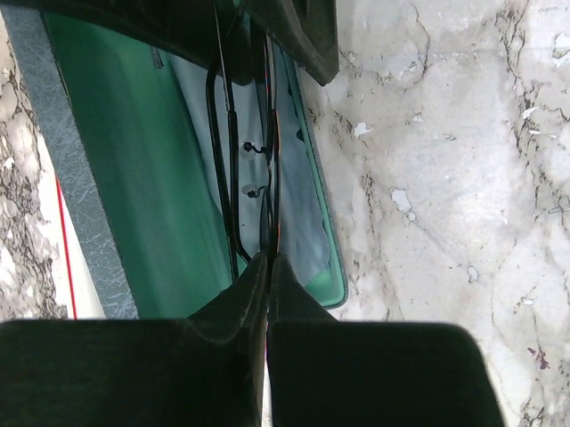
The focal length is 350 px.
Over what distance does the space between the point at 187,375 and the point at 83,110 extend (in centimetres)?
11.3

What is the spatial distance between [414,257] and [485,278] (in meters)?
0.038

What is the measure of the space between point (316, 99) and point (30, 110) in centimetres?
17.7

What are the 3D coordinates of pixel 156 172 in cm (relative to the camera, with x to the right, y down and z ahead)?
(-6.1, -2.1, 16.0)

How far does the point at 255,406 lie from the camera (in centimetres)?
7.5

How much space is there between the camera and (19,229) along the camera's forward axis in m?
0.233

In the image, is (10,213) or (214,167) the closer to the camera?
(214,167)

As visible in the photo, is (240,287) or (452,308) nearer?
(240,287)

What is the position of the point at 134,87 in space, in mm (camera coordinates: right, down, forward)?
(-67, -57, 151)

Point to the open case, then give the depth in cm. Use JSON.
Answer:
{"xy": [134, 178], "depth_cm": 14.4}

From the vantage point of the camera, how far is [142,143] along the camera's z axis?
0.500 ft

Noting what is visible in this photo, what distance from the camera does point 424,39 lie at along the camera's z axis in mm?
164

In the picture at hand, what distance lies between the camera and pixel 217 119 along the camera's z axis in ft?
0.557

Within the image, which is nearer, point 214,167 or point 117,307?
point 117,307

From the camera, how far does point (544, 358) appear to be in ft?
0.599

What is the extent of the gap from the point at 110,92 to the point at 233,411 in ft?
0.413

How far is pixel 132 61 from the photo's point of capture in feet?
0.493

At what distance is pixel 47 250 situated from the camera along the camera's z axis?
232 mm
